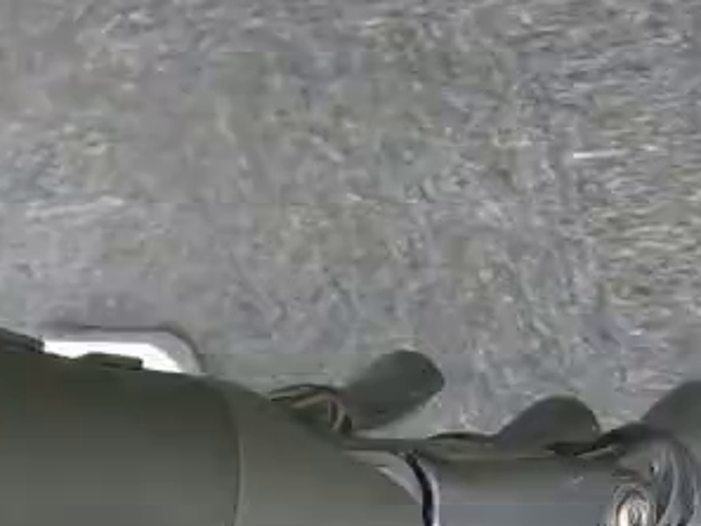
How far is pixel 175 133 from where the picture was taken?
0.929 metres

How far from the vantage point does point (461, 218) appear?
31.68 inches

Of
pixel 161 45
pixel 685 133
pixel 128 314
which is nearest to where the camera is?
pixel 685 133

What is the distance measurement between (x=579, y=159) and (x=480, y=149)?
0.080m

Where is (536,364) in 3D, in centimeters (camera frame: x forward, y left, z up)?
(83.2, -15.4, -8.4)

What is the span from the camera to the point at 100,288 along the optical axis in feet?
3.586

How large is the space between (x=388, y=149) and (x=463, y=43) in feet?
0.387

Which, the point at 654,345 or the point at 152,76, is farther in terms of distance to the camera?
the point at 152,76

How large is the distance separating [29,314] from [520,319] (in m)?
0.601

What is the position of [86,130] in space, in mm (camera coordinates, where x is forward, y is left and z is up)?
(989, 234, 120)

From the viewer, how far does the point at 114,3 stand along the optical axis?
2.926ft

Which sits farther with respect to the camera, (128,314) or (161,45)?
(128,314)

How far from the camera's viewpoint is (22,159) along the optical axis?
3.473 ft

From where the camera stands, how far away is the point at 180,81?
897 mm

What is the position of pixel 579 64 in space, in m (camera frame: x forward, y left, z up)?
(0.687, -0.157, 0.136)

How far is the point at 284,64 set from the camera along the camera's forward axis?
0.827 m

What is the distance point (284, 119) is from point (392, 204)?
0.112 metres

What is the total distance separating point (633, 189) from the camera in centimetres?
70.8

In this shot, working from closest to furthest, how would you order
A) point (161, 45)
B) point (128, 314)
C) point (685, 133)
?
point (685, 133), point (161, 45), point (128, 314)

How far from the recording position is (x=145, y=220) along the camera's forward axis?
1007 mm

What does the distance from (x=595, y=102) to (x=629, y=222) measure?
0.093 metres

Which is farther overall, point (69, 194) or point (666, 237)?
point (69, 194)

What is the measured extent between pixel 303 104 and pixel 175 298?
0.947 feet
